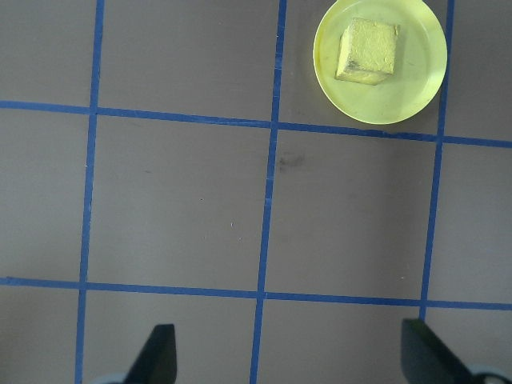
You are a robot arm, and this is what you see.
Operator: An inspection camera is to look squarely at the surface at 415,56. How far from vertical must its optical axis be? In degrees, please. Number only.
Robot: 2
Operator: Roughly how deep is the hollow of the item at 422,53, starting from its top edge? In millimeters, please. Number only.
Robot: 14
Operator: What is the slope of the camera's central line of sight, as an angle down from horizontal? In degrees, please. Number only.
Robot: 85
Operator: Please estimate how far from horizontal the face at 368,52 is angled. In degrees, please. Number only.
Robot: 3
